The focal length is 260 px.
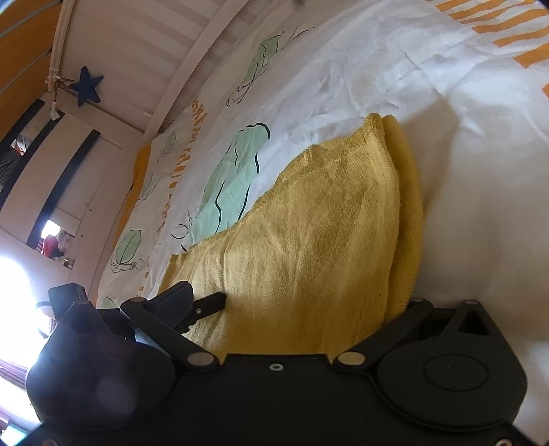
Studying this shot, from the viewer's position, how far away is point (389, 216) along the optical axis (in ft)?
0.362

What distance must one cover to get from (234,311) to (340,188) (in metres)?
0.115

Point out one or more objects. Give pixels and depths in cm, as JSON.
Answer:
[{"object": "white bed rail", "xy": [178, 79], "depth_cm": 92.7}, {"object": "dark blue star", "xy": [88, 87], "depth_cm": 90.9}]

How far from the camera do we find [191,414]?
3.9cm

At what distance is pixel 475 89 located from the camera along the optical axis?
9.3 cm

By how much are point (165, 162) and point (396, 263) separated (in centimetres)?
97.2

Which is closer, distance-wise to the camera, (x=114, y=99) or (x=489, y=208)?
(x=489, y=208)

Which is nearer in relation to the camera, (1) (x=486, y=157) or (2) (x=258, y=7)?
(1) (x=486, y=157)

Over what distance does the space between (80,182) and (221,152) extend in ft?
3.163

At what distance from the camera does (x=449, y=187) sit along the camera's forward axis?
0.328ft

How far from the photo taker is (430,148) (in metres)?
0.116

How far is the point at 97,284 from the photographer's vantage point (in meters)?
0.879

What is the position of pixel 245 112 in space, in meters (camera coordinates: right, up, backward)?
(-0.064, 0.224, -0.469)

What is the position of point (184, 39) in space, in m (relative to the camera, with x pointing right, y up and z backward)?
(-0.380, 0.759, -0.792)

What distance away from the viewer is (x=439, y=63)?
0.120 m

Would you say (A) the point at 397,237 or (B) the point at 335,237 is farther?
(B) the point at 335,237

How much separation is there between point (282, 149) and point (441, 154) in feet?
0.543

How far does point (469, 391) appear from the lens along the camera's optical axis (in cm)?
3.6
